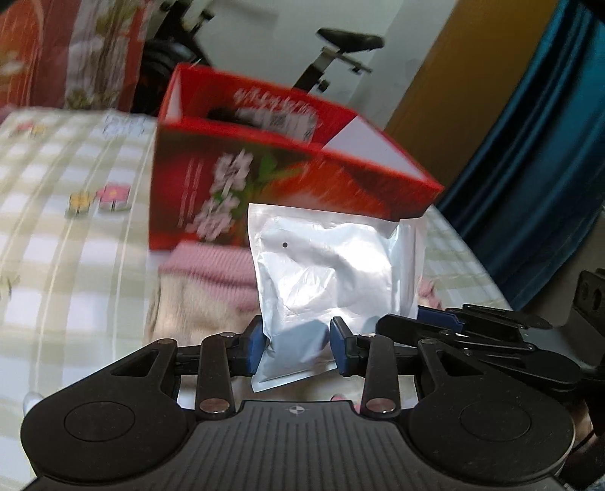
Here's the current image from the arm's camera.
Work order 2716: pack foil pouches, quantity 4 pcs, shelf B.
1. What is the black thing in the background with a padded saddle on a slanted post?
It looks like an exercise bike.
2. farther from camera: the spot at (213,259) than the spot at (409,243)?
Yes.
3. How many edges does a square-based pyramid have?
Eight edges
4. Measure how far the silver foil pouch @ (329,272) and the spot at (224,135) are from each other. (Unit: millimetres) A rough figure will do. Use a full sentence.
The actual distance between the silver foil pouch @ (329,272) and the spot at (224,135) is close to 119mm.
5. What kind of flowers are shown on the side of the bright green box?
The box is red, not bright green, and it has pale white-pink blossoms on its side.
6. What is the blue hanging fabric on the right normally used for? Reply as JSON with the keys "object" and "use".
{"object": "curtain", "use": "covering a window or doorway to block light or give privacy"}
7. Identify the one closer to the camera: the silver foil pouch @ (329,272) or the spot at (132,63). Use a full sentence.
Between the silver foil pouch @ (329,272) and the spot at (132,63), the one more in the foreground is the silver foil pouch @ (329,272).
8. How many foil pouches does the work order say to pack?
4 pcs
